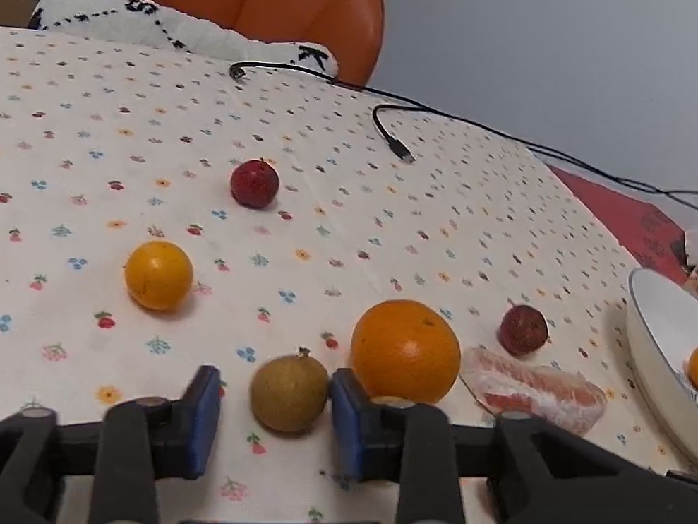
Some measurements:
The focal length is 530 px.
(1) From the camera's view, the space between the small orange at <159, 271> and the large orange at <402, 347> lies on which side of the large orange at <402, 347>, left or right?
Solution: Left
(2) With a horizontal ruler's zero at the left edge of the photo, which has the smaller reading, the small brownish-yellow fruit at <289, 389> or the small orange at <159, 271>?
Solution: The small orange
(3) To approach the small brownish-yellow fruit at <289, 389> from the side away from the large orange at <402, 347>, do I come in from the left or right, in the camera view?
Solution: Left
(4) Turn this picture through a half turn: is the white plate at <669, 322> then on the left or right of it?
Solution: Left
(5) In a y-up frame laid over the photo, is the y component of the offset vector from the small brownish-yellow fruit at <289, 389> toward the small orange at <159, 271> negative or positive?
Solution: Positive
